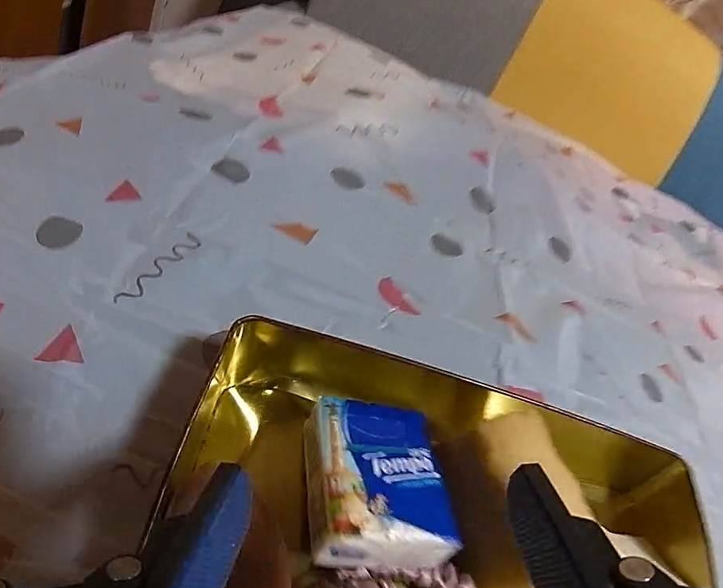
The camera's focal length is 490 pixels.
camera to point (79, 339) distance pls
0.222 m.

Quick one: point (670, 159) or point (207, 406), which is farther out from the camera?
Point (670, 159).

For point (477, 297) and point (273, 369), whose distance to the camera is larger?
Point (477, 297).

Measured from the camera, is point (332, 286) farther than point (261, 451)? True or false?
True.

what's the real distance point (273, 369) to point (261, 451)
0.040 m.

